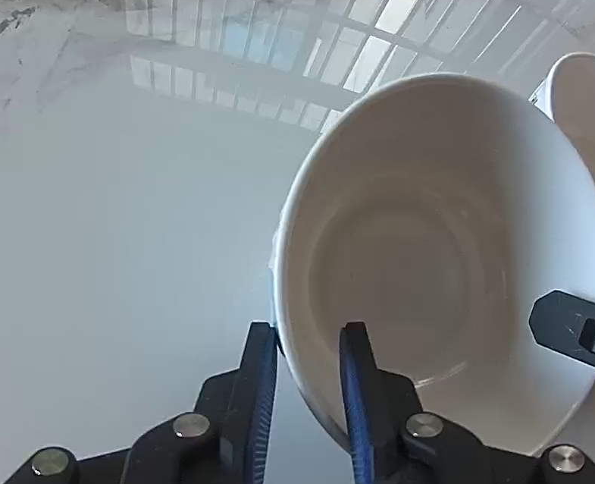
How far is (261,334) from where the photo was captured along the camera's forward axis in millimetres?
109

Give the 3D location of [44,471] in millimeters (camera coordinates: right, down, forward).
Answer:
(-43, 40, 64)

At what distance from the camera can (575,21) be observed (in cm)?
29.0

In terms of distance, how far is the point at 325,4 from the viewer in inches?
8.89

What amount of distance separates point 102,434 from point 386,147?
0.135 metres

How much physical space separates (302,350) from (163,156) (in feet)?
0.349

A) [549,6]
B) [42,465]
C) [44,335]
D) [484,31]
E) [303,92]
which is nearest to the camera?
[42,465]

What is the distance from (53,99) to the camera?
0.174 metres

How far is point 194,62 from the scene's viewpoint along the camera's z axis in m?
0.195

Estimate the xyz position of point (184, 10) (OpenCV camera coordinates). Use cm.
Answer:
(-5.6, -11.3, 20.4)

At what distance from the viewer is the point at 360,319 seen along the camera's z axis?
0.157 meters

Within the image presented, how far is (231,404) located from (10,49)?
0.194 metres

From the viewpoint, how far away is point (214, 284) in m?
0.167

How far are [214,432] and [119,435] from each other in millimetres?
85

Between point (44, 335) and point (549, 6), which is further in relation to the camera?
point (549, 6)

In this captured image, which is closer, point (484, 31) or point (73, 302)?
point (73, 302)

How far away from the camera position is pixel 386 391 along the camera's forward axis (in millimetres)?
91
